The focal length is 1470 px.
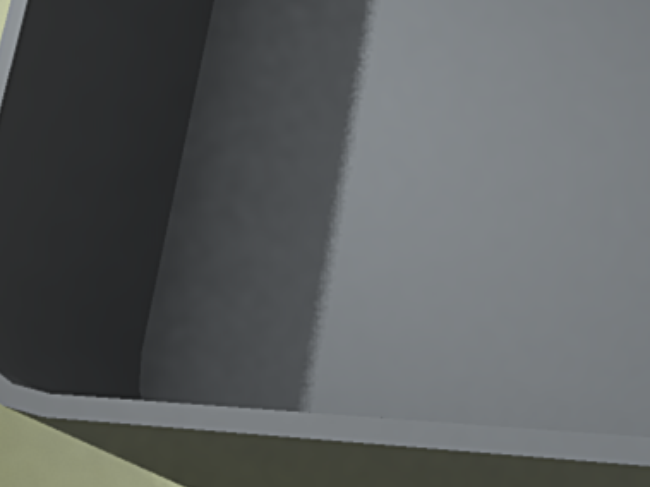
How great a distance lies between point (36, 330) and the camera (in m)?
0.340

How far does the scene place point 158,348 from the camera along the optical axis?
38.3cm

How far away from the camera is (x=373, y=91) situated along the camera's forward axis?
1.262 ft

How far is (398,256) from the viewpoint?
1.195ft

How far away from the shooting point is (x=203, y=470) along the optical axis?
1.068 ft

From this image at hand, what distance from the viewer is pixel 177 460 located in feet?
1.043

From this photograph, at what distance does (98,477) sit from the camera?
1.526ft

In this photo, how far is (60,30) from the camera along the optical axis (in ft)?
1.146

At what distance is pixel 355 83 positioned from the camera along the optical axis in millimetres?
388
